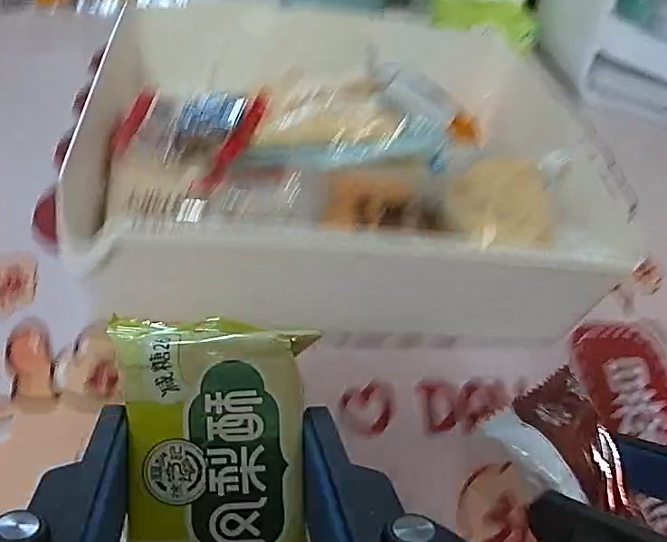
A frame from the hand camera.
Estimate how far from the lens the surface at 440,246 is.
~9.9 inches
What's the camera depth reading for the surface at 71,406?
~9.6 inches
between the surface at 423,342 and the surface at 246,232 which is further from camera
the surface at 423,342
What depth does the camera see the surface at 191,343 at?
~4.4 inches
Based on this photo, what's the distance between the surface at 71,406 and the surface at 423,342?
~7.7 inches
